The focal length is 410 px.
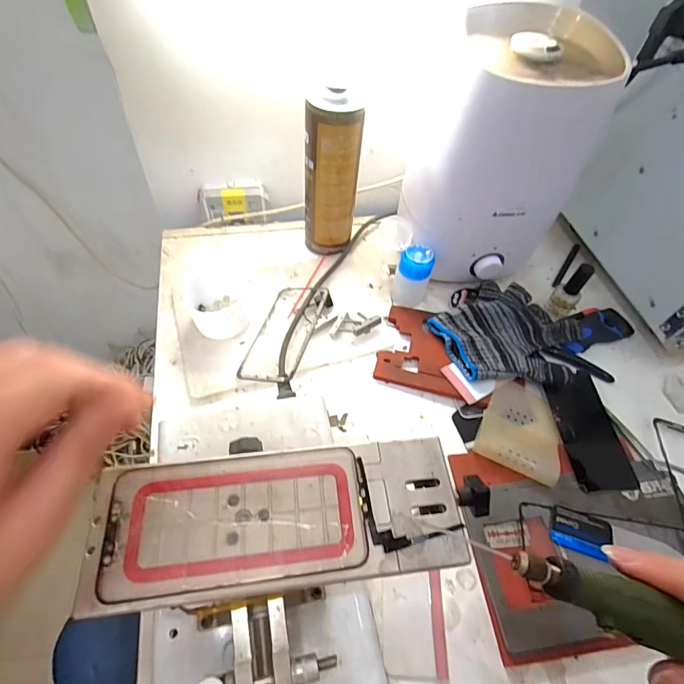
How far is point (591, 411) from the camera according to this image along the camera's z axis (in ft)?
1.47

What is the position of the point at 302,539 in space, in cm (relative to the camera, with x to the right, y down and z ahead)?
(-2.2, 10.9, 22.5)

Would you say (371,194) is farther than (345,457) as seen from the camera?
Yes

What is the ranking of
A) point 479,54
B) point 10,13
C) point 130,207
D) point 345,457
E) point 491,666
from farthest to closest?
point 130,207, point 10,13, point 479,54, point 491,666, point 345,457

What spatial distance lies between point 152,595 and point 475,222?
43.8cm

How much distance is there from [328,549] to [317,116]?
1.316ft

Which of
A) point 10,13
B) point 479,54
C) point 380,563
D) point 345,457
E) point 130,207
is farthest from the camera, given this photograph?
point 130,207

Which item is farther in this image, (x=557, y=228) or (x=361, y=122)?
(x=557, y=228)

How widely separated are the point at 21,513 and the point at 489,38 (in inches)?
19.92

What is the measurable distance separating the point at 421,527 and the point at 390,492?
0.083ft

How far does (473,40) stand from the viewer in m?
0.41

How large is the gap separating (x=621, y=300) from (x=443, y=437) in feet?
1.09

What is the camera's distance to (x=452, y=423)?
17.17 inches

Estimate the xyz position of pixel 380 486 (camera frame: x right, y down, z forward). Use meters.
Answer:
(0.023, 0.087, 0.243)

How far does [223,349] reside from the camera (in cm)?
45.9

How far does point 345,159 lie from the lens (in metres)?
0.46

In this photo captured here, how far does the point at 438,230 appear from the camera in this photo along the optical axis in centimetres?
47.5

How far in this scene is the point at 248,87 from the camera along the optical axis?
1.623 ft

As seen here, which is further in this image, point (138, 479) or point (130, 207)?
point (130, 207)

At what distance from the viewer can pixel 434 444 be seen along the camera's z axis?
261 mm

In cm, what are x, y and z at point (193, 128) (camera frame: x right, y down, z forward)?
(-18.7, -26.8, 51.6)

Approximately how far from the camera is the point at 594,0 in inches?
19.25

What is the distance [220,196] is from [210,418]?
348 millimetres
